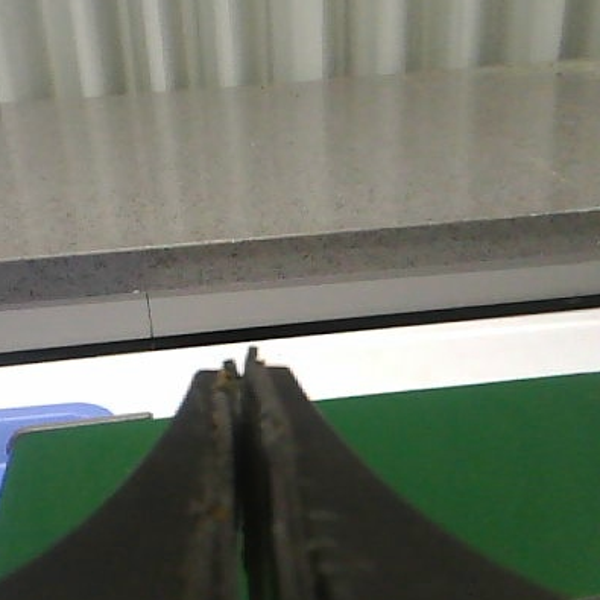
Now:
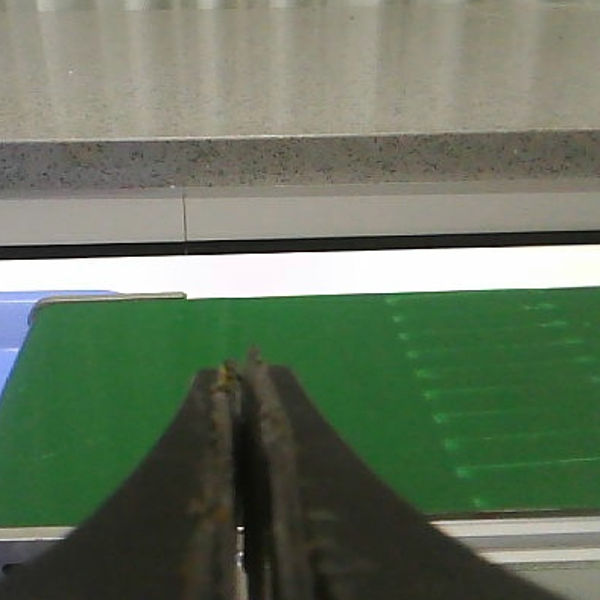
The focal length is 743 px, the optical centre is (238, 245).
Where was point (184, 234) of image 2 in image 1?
[150, 331]
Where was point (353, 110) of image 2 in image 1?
[299, 205]
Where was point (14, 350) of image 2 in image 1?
out of view
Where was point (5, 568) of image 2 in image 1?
out of view
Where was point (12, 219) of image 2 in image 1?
out of view
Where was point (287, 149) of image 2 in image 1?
[240, 251]
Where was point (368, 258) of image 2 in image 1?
[322, 345]
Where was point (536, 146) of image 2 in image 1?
[466, 234]
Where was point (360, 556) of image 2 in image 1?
on the gripper
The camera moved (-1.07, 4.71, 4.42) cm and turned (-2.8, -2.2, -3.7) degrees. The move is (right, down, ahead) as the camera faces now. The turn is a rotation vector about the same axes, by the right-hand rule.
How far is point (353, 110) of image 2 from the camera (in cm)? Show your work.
In image 1: (299, 205)
Lens distortion: small
Corrected for the turn = (299, 205) rotated by (2.8, 2.2, 3.7) degrees = (332, 173)
Shift in y = 173 - 110 = 63 px
Pixels from centre = 173 - 245 = -72 px
Depth = (focal length × move down - pixels from centre × move ahead) / shift = (743 × 4.71 - (-72) × 4.42) / 63 = (3499.53 - (-318.24)) / 63 = 3817.77 / 63 = 60.6 cm
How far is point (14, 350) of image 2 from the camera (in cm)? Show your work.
In image 1: out of view, so can't triangulate
Depth ≈ 46.2 cm
